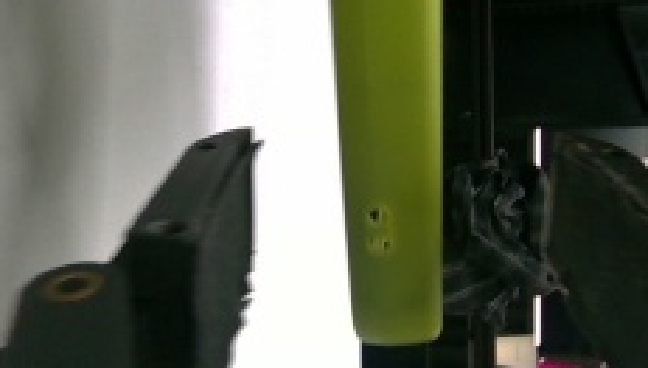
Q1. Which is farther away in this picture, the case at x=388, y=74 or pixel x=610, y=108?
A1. pixel x=610, y=108

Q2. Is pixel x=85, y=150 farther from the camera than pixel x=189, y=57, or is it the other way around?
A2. pixel x=189, y=57

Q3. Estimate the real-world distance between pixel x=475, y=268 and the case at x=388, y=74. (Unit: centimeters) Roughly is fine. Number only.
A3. 113

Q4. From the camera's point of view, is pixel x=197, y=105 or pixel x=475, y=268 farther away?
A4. pixel x=475, y=268

